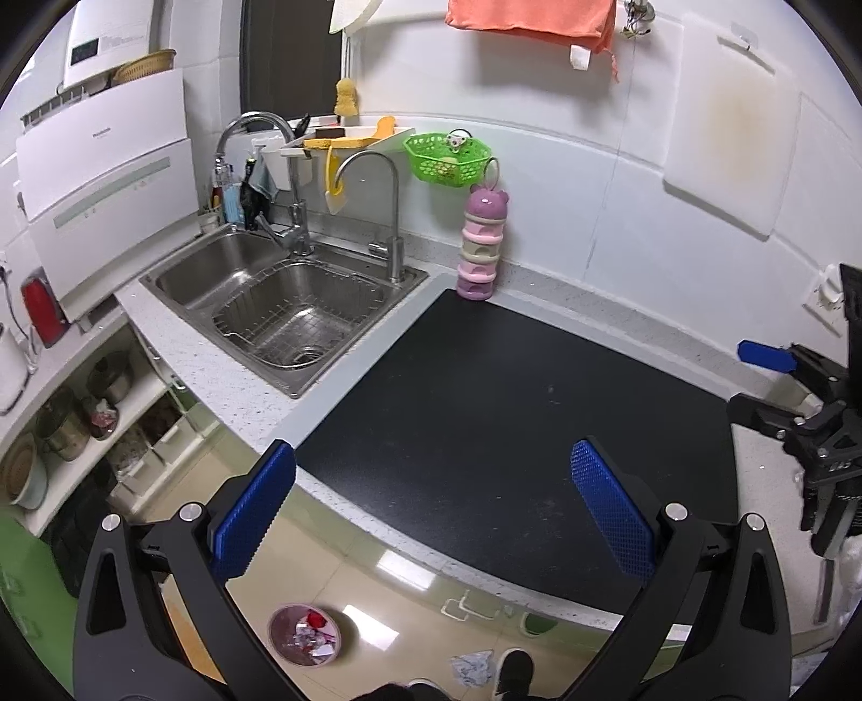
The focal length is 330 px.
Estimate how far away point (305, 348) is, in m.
0.729
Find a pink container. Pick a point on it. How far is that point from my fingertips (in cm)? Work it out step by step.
Where the fingertips would meet: at (429, 436), depth ≈ 13.1 cm
Pink container: at (468, 271), depth ≈ 61.0 cm
Ahead = object depth − fingertip depth = 61.0 − 13.1 = 47.9 cm
Right of the fingertips ≈ 7.3 cm
Down from the fingertips ≈ -18.1 cm
Straight-line distance = √(ahead² + right² + down²) = √(47.9² + 7.3² + (-18.1)²) = 51.7 cm
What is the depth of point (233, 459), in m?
1.188
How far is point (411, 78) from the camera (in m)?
0.498
